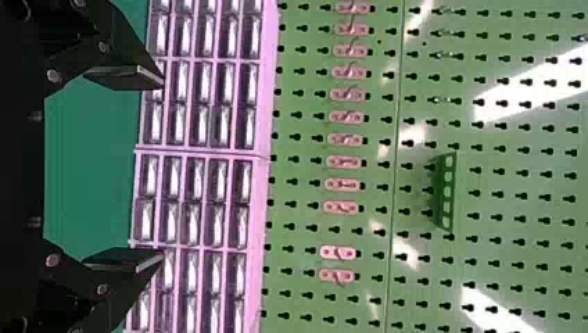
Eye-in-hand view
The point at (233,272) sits 0.52m from the camera.
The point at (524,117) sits 0.64m from the camera.
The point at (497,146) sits 0.64m from the camera.
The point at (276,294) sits 0.66m from the camera.
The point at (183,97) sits 0.53m from the camera.
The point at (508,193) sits 0.64m from the camera.
